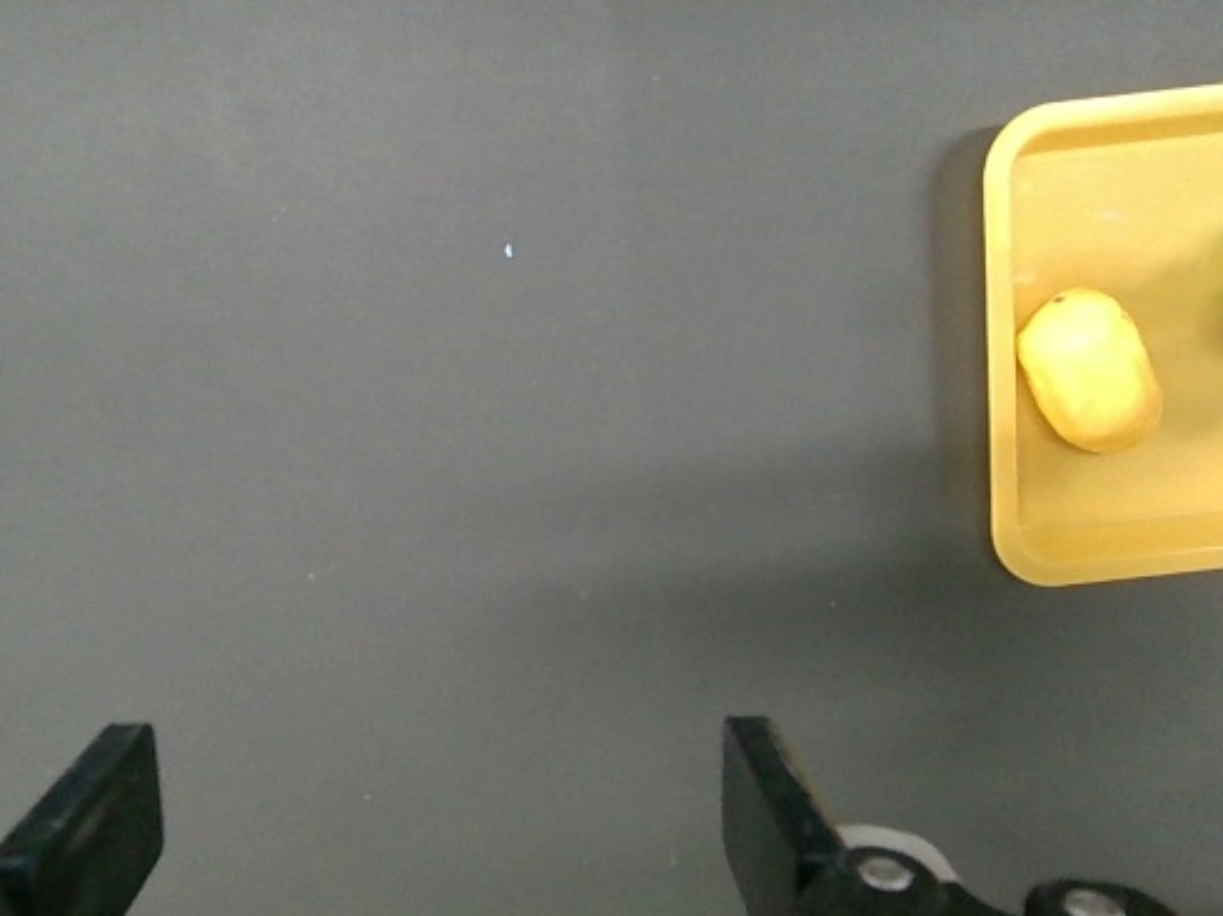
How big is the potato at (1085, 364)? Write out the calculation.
Real size ≈ 9.2 cm
Edges: (1058, 293), (1118, 449)
Size in pixels = sqrt((1118 - 1058)^2 + (449 - 293)^2) = 167 px
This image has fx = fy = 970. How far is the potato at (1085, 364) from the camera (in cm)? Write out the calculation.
Distance = focal length * real size / size in pixels = 970 * 9.2 / 167 = 53.4 cm
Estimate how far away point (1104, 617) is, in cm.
57.4
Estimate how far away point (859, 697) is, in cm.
58.2
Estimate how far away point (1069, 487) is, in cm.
55.7
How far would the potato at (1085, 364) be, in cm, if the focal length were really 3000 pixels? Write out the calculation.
Distance = focal length * real size / size in pixels = 3000 * 9.2 / 167 = 165.3 cm
